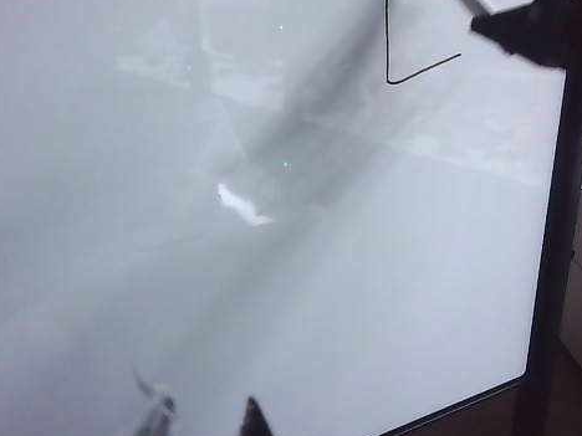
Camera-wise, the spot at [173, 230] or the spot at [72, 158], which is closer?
The spot at [72, 158].
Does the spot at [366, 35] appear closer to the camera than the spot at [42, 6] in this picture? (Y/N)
N.
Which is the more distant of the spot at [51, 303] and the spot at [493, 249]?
The spot at [493, 249].
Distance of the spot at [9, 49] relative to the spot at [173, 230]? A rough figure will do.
7 inches.
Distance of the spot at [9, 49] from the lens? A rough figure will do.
14 inches.
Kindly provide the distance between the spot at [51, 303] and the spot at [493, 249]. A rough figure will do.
20 inches.
